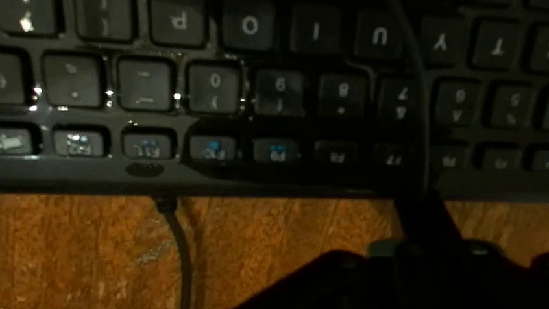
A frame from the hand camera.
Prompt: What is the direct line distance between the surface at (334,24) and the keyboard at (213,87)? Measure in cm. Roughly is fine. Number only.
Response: 4

